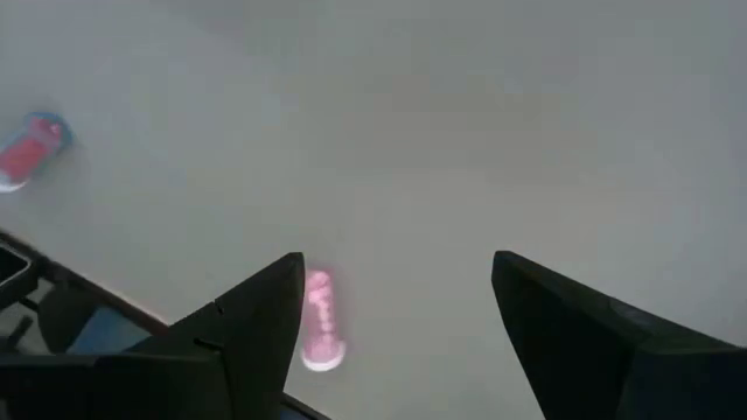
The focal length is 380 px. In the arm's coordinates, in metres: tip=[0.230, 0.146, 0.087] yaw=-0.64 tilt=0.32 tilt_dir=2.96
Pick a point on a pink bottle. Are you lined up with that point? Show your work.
Pink bottle: at (320, 321)
Where the gripper would land: (448, 158)
Gap right in the image ≈ -0.070 m
Gap up in the image ≈ -0.114 m
Image right, in the arm's axes = (cos(yaw), sin(yaw)) = (cos(-0.64), sin(-0.64)) = (0.802, -0.597)
Image up, in the arm's axes = (-sin(yaw), cos(yaw)) = (0.597, 0.802)
Move = gap right * image right + gap up * image up = -0.070 * (0.802, -0.597) + (-0.114) * (0.597, 0.802) = (-0.124, -0.050) m
Goal = tip + move = (0.230, 0.146) + (-0.124, -0.050) = (0.106, 0.096) m
Length of the move = sqrt((-0.124)^2 + (-0.050)^2) = 0.134 m
Lined up (within 0.02 m)? 0.134 >= 0.02, so no
